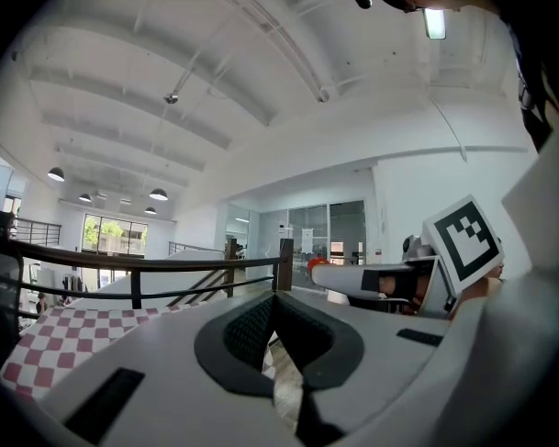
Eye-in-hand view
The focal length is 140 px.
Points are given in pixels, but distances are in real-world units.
> How long would a straight line from pixel 239,151 to pixel 361,224 be? Round it.
roughly 12 ft
> How far are pixel 251,270 and pixel 394,239 from each other? Round it.
roughly 14 ft
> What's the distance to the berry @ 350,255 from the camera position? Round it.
not in view
